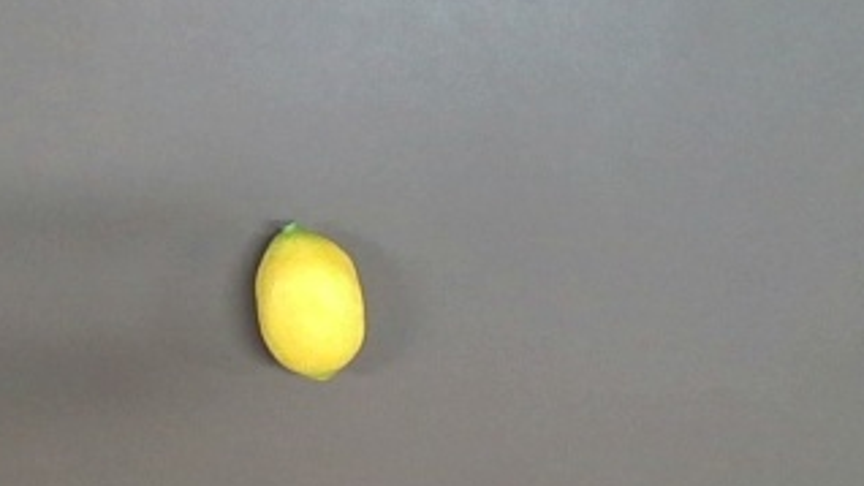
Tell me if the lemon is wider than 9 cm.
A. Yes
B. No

B. No

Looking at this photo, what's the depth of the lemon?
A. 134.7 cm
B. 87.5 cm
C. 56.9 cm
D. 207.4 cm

C. 56.9 cm

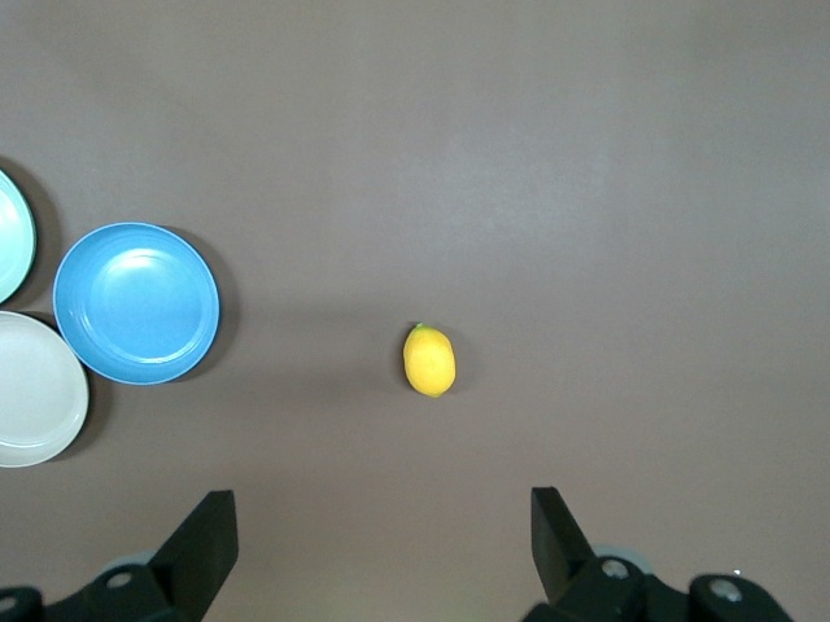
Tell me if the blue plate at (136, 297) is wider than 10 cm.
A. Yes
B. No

A. Yes

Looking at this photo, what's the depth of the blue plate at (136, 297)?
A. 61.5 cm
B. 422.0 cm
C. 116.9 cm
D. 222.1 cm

A. 61.5 cm

